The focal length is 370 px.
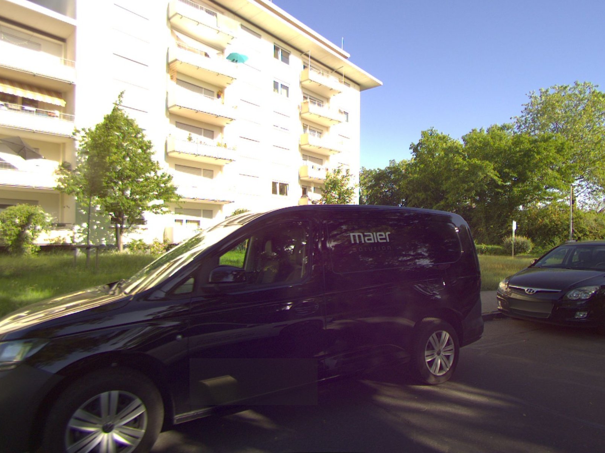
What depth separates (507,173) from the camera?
99.6 ft

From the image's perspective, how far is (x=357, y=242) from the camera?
3430 millimetres

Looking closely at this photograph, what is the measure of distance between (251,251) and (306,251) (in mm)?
1372

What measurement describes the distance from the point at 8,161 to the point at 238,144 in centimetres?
1354

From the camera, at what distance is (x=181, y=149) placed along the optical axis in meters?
24.1

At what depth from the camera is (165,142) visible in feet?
79.8

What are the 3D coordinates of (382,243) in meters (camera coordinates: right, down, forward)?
(0.77, 0.16, 3.53)

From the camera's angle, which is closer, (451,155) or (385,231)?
(385,231)

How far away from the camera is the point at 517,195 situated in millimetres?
30216

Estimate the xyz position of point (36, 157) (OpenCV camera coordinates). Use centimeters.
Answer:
(-1444, -364, 2139)

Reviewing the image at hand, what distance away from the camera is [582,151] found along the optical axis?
1231 inches

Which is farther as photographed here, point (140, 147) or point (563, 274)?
point (140, 147)

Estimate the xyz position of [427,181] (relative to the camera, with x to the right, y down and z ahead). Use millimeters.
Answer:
(13341, -4561, 38786)

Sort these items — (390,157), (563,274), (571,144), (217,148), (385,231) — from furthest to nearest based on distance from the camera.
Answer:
(390,157) → (571,144) → (217,148) → (563,274) → (385,231)

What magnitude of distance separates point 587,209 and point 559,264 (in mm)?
31340

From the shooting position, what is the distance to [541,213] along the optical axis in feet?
100

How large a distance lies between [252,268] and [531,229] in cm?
3213

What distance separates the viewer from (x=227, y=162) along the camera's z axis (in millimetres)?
27911

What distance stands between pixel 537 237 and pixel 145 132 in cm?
2986

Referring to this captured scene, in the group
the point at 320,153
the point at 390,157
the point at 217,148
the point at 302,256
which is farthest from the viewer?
the point at 390,157

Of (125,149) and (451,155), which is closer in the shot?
(125,149)

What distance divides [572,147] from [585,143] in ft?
4.01

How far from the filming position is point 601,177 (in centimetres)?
3071
